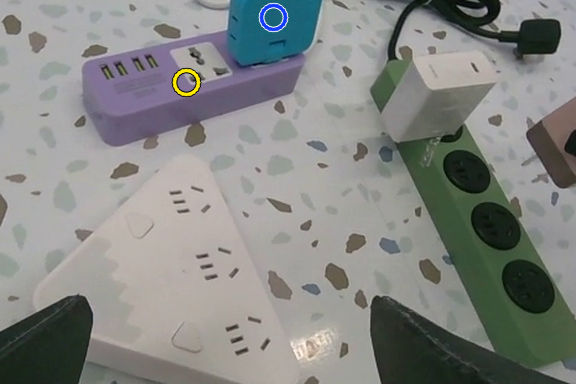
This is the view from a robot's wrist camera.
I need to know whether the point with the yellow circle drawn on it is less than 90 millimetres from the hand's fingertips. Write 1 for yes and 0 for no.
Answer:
0
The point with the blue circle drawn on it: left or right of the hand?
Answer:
Right.
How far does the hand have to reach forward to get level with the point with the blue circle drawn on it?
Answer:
Roughly 231 millimetres.
